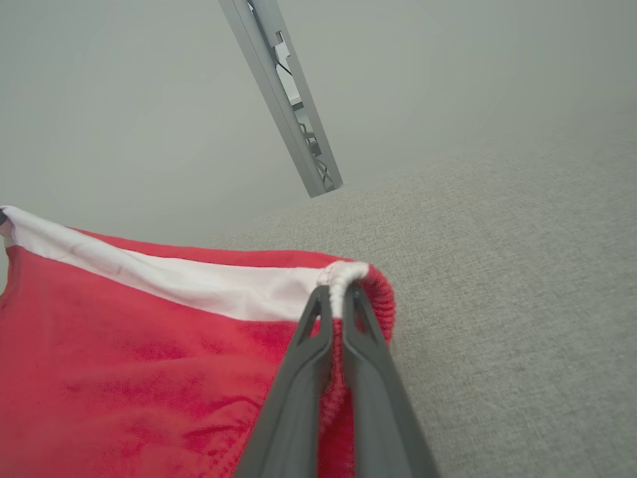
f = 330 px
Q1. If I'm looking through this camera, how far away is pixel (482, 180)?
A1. In this image, the depth of pixel (482, 180) is roughly 23.3 cm.

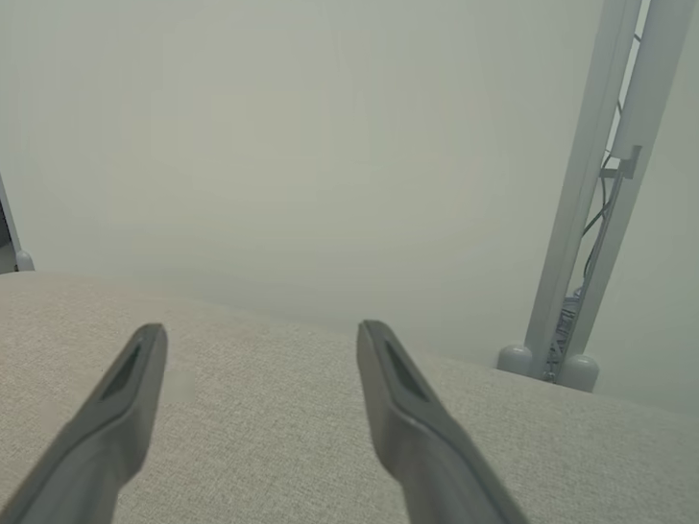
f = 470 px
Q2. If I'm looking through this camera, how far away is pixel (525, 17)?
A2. In this image, the depth of pixel (525, 17) is roughly 54.8 cm.

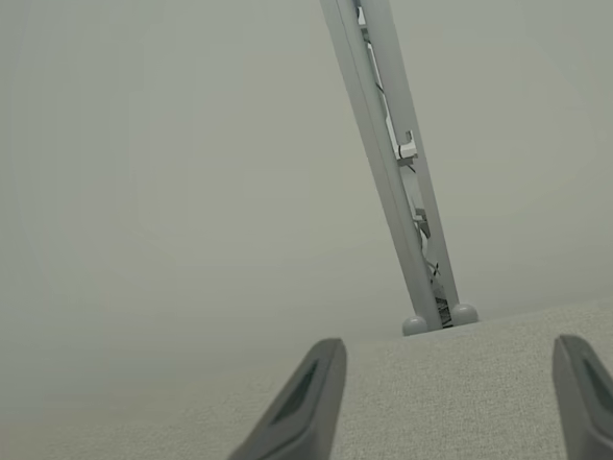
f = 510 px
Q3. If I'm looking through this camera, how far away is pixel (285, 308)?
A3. In this image, the depth of pixel (285, 308) is roughly 80.2 cm.

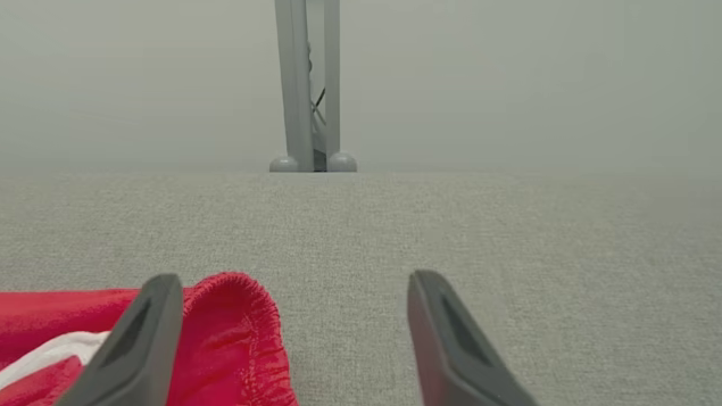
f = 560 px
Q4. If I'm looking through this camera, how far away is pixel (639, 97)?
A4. In this image, the depth of pixel (639, 97) is roughly 71.6 cm.

